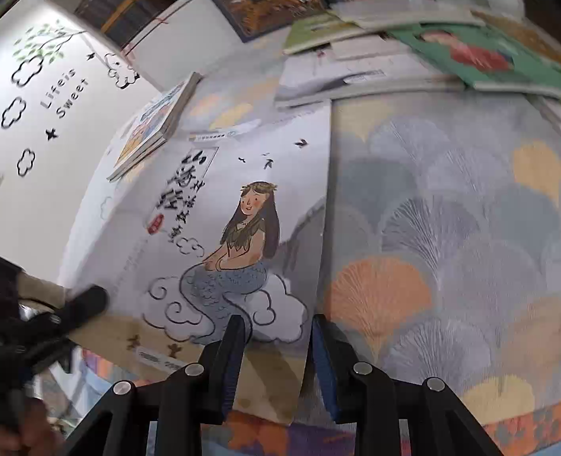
If I'm looking through this camera, how far away is the spot at pixel (334, 359)? No need to be exact. Spell it out. -> eight centimetres
Let me know the depth of the spot at pixel (157, 106). No need to be exact. Spell it out. -> forty-two centimetres
Along the viewing direction, how far away is the spot at pixel (193, 383)? No need to be exact. Spell it out. -> six centimetres
So how far away from us is the spot at pixel (181, 86) in this picture? No need to be exact. Spell it out. -> forty centimetres
